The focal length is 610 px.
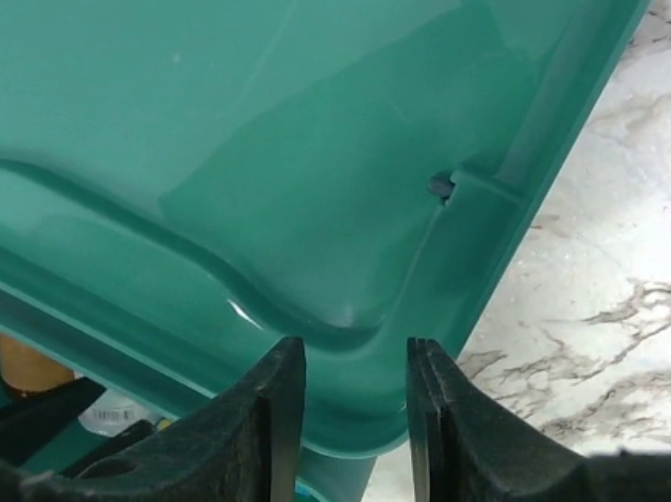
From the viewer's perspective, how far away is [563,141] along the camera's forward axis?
0.144 meters

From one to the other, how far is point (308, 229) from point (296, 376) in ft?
0.192

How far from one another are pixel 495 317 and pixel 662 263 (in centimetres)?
7.3

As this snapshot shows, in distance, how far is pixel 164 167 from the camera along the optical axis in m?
0.186

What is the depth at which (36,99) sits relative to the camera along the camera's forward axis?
19.2cm

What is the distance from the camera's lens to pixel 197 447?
0.270 feet

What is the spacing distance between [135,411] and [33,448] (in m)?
0.077

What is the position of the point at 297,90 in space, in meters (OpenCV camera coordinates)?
(-0.010, -0.045, 0.172)

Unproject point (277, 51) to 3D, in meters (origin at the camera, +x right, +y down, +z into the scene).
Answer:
(-0.016, -0.055, 0.172)

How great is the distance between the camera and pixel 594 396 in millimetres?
268

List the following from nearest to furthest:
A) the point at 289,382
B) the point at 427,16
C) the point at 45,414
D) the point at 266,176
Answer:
1. the point at 289,382
2. the point at 427,16
3. the point at 266,176
4. the point at 45,414

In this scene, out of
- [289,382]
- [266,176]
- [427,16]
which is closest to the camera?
[289,382]

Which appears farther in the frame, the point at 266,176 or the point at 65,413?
the point at 65,413

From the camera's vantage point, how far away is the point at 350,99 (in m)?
0.169

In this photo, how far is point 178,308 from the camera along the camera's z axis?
183 millimetres

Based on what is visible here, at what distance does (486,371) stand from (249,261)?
0.484ft

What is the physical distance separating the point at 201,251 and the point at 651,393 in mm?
204

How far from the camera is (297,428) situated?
13.2 centimetres

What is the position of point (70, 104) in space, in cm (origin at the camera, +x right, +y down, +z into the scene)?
(-7.9, -4.4, 19.0)

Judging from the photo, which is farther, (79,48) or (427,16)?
(79,48)

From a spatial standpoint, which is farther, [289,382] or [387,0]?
[387,0]

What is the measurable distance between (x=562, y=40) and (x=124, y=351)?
14.5 centimetres

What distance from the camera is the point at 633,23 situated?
0.133 m
